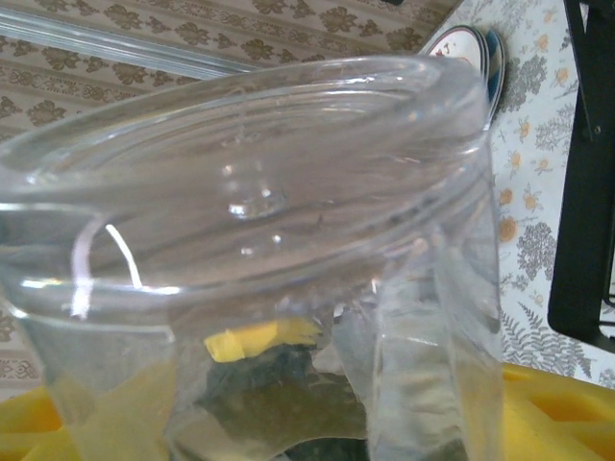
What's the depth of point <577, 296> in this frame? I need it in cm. 28.1 cm
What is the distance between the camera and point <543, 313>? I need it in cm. 36.7 cm
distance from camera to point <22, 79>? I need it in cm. 75.5 cm
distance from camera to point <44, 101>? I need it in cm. 76.3 cm
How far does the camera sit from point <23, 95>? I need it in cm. 75.3 cm
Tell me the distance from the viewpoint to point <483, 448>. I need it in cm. 7.9 cm
